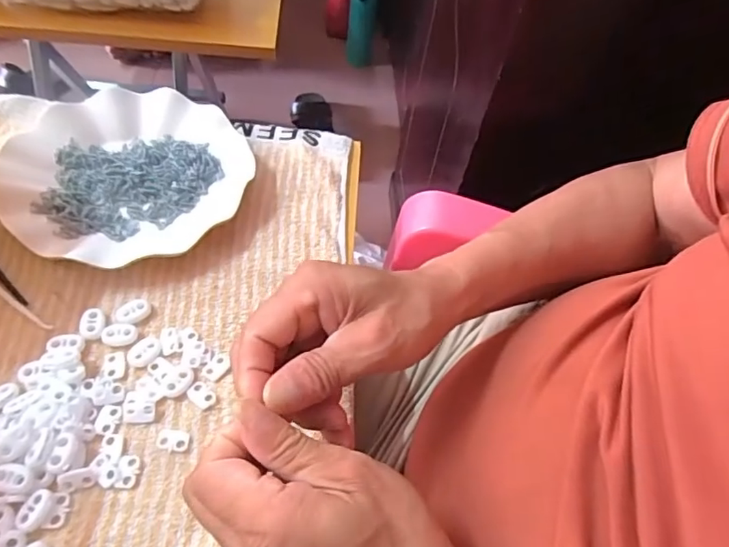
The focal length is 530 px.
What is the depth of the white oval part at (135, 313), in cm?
36.8
